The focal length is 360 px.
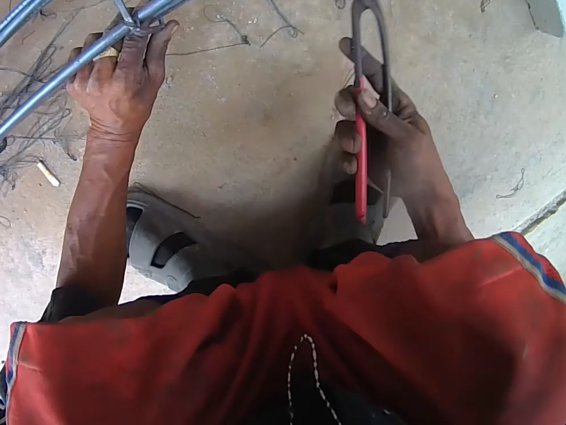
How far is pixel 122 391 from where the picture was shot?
13.3 cm

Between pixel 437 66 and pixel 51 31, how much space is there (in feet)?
1.62

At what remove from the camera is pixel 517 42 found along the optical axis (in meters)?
0.40

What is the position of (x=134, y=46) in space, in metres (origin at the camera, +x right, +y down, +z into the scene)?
(-0.118, -0.132, 0.243)

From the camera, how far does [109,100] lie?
0.823ft

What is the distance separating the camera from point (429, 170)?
0.29 metres

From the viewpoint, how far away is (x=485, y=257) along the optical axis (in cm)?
12.6

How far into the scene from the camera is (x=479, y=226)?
57.2cm

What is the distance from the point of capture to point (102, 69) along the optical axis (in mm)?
236

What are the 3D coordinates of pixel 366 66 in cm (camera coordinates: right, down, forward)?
(7.4, -12.2, 27.9)

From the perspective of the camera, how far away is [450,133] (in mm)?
464

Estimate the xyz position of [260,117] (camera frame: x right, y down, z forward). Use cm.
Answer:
(-2.7, -11.4, 41.6)

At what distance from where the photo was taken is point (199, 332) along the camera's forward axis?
199mm
